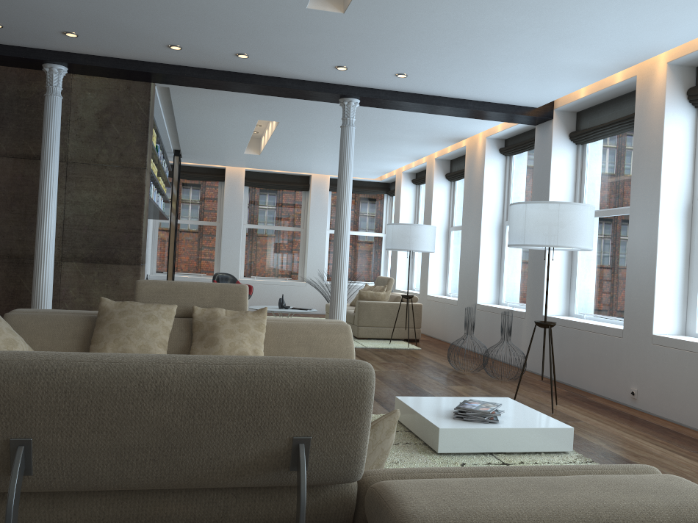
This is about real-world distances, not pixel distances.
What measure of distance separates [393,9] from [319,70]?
1730 mm

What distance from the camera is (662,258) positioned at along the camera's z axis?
5564mm

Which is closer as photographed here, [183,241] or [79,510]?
[79,510]

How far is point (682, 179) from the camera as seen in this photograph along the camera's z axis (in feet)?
18.4

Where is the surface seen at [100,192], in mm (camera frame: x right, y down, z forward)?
(-2548, -704, 6684)

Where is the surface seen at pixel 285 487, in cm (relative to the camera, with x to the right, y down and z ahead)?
(-13, 47, 135)

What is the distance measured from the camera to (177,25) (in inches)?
209

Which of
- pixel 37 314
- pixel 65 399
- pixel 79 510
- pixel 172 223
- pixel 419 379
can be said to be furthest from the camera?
pixel 172 223

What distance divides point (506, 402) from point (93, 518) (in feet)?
12.8

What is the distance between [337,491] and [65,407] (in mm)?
572

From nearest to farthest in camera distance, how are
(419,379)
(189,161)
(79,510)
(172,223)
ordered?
(79,510) < (419,379) < (172,223) < (189,161)

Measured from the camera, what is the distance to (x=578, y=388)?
660cm

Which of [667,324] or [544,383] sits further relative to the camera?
[544,383]

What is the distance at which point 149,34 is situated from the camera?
556 cm

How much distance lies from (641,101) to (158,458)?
5806 millimetres

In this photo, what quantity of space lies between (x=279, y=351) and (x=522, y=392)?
2752 millimetres

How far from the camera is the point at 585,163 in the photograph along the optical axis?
7301 millimetres

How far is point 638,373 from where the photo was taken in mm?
5693

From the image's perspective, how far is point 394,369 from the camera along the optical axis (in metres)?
7.14

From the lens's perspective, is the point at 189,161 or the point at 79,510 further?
the point at 189,161

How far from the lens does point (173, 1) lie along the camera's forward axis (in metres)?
4.80

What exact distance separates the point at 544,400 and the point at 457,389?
0.80 m

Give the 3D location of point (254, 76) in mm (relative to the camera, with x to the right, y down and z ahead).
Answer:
(-955, -1870, 6596)
